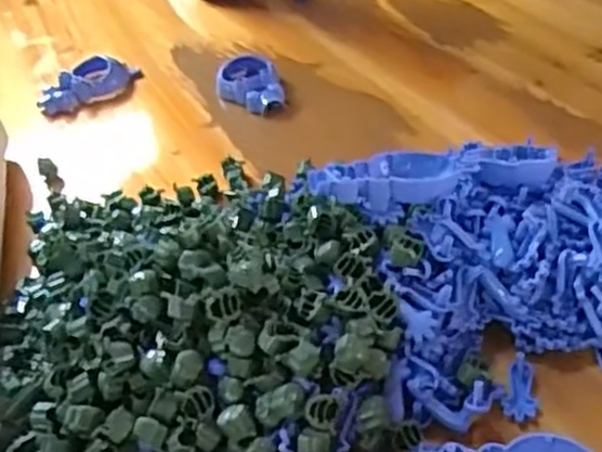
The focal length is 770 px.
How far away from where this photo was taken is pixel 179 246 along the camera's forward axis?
46.8 cm

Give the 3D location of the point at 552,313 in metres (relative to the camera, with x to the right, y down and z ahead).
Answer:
(0.147, 0.051, 0.434)

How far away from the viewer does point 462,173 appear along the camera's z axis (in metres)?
0.487

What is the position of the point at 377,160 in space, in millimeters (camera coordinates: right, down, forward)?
(50, -43, 504)

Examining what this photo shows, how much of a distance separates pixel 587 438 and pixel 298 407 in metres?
0.156

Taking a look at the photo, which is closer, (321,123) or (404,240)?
(404,240)

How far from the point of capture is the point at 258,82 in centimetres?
74.5

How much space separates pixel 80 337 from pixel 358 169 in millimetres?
197

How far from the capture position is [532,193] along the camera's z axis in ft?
1.603

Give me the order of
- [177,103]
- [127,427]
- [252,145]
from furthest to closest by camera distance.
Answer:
1. [177,103]
2. [252,145]
3. [127,427]

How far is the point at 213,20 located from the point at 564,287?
0.624 m

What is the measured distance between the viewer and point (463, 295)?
440mm

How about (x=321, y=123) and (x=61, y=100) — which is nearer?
(x=321, y=123)

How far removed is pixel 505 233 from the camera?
0.456m

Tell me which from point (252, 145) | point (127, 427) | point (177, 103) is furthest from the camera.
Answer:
point (177, 103)

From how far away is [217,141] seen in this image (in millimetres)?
706

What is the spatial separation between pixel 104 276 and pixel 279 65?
374 mm

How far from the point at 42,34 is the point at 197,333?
658mm

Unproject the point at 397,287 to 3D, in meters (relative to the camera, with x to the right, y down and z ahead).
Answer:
(0.056, 0.035, 0.437)

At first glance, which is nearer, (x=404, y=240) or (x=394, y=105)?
(x=404, y=240)

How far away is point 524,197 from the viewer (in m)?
0.478

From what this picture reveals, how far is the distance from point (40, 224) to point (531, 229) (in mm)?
383

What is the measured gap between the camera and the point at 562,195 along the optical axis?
0.463 meters
